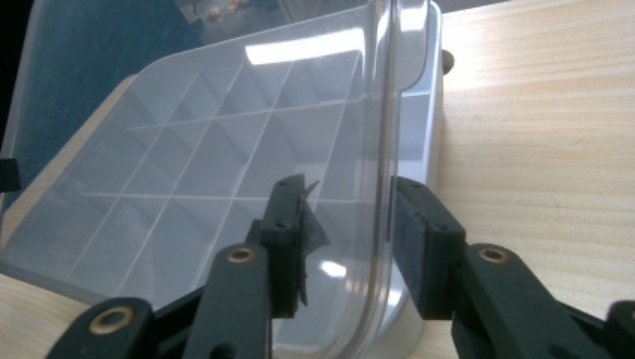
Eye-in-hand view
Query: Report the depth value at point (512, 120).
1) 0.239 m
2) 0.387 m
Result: 1
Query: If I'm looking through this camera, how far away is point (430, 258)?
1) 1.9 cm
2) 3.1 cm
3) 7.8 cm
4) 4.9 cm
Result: 3
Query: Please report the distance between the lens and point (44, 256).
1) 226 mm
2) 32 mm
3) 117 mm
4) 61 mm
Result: 1
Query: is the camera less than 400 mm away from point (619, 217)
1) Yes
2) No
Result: 1
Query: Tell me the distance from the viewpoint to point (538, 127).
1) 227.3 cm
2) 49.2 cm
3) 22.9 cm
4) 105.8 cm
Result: 3
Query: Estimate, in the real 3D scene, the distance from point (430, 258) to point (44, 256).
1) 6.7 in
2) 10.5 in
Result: 2
